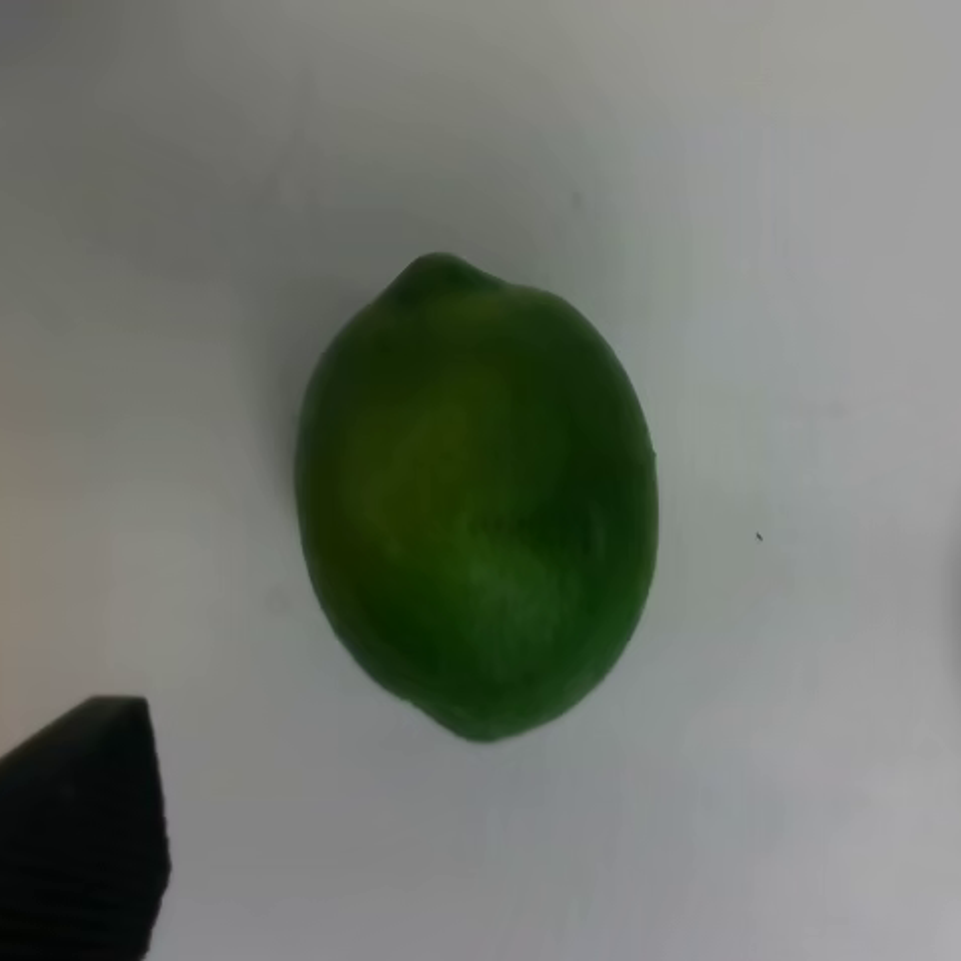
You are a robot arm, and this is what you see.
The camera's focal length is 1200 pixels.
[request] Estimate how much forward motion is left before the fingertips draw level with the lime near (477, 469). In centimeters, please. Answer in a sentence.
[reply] The approach-axis offset between the TCP and the lime near (477, 469) is 6.4 cm.
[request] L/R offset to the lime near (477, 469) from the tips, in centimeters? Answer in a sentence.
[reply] With respect to the gripper tips, the lateral displacement of the lime near (477, 469) is 2.1 cm to the left.
